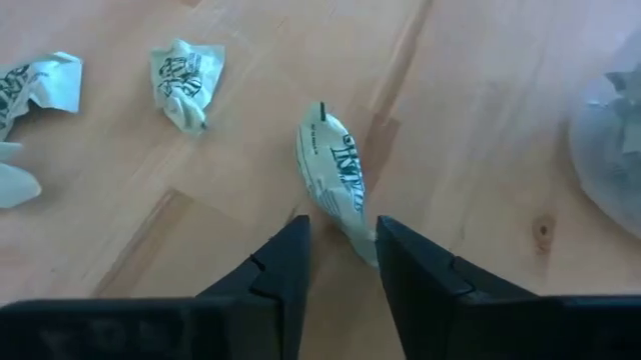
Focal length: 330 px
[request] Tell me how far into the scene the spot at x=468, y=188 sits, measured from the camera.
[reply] 12.0 centimetres.
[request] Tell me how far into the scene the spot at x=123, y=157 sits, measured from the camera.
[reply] 11.8 centimetres.
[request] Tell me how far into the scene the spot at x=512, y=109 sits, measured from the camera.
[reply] 13.5 centimetres.
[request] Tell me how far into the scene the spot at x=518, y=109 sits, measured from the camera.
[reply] 13.5 centimetres.
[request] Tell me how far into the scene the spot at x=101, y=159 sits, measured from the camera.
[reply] 11.7 centimetres.
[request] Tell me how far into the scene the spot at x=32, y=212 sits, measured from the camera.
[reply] 10.8 centimetres.
